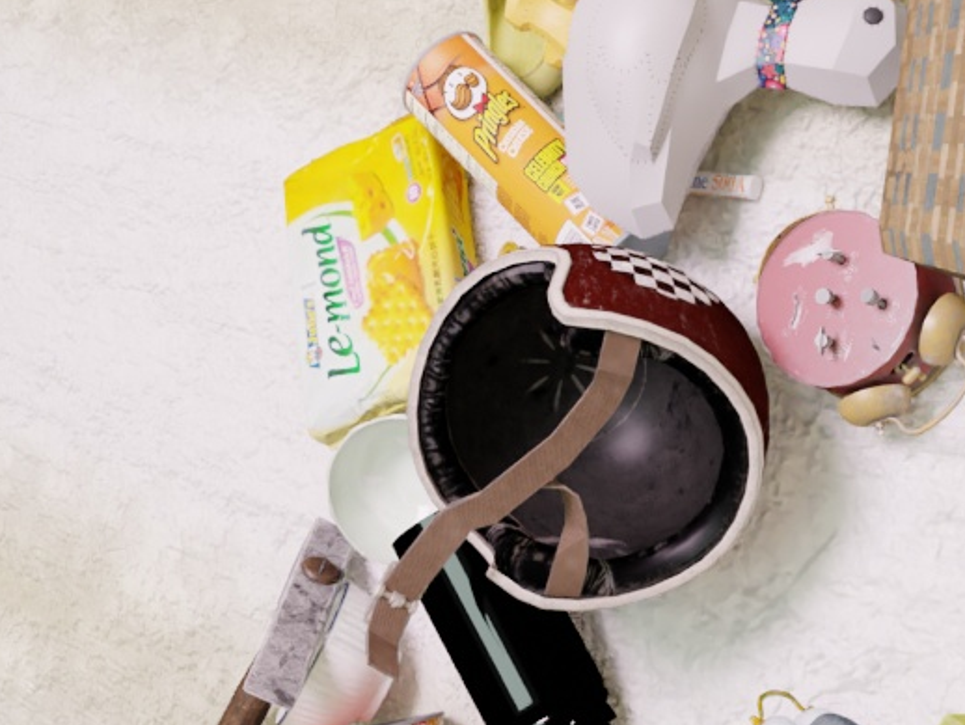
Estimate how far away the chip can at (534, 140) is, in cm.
121.0
